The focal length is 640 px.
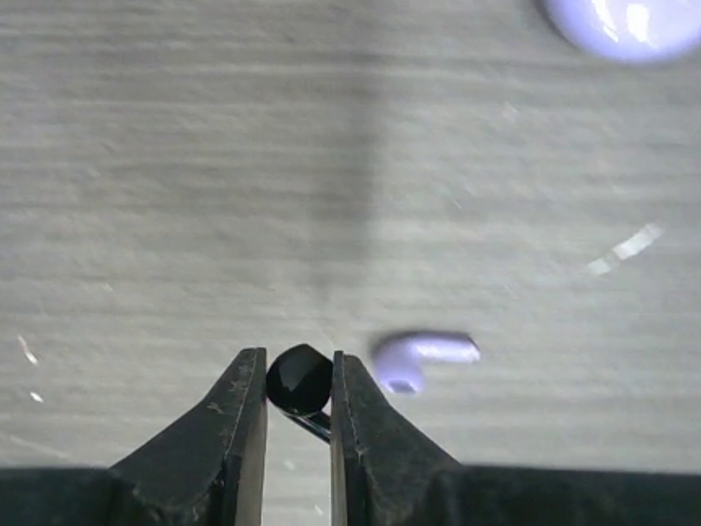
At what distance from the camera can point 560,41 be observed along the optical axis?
172mm

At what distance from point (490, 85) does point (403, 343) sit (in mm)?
78

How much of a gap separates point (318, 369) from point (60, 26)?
0.360 feet

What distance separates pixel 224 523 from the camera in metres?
0.062

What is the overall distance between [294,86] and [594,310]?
0.113 meters

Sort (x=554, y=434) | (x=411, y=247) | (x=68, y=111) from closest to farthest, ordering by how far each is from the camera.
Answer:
(x=68, y=111) → (x=411, y=247) → (x=554, y=434)

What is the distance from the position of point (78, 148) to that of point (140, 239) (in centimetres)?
3.0

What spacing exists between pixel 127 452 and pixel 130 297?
0.188 feet

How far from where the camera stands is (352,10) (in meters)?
0.165

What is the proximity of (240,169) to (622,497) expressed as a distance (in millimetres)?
155

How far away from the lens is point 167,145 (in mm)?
174

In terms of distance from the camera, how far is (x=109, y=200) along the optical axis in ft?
0.582

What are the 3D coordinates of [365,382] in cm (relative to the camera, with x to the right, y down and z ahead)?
(0.3, 2.3, 12.1)

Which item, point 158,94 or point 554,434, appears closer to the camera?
point 158,94

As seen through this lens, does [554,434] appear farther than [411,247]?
Yes

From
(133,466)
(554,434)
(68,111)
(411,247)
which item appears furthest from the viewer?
(554,434)

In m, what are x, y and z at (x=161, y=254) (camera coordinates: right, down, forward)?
(-0.056, -0.003, 0.184)

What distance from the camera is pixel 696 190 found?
19.0cm

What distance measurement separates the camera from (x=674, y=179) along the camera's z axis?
0.188 m

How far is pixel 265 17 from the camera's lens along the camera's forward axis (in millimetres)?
164

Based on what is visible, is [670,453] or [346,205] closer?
[346,205]

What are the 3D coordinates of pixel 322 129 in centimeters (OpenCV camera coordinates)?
(-0.8, -3.6, 17.5)

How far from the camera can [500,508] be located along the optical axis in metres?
0.033
